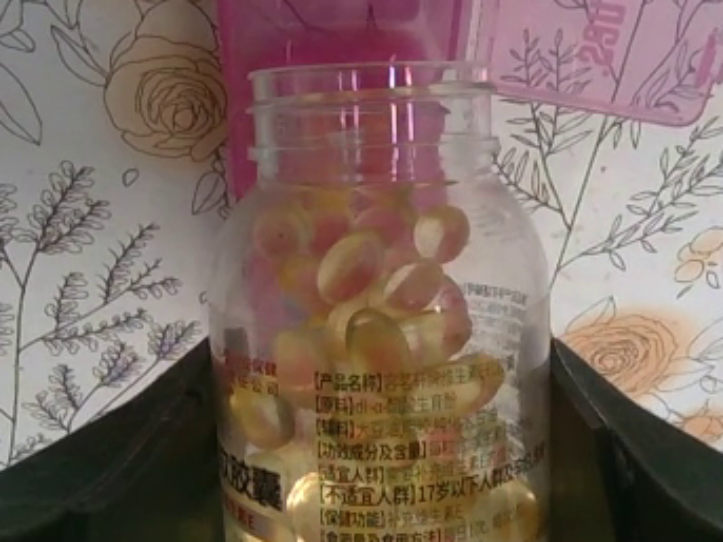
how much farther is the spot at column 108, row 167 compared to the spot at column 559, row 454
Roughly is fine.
by 47 millimeters
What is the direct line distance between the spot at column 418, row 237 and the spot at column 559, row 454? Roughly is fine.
It's about 39 millimeters.
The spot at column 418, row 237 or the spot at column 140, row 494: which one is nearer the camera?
The spot at column 140, row 494 sits closer.
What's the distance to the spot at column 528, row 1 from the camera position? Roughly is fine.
The depth is 152 millimeters.
